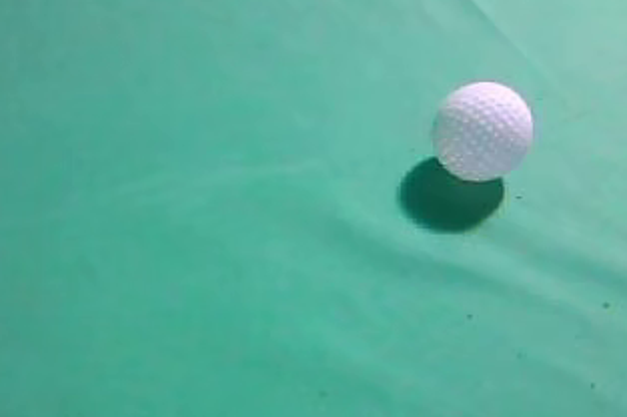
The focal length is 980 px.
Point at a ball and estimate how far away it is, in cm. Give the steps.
Position in the image: (483, 129)
Opposite edges: (433, 132), (531, 132)
Apparent span = 531 - 433 = 98 px
True span ≈ 3.8 cm
Distance = focal length · true span / apparent span = 980 · 3.8 / 98 = 38.0 cm
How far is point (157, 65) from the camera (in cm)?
46.9
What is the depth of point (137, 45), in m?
0.48
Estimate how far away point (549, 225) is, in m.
0.40
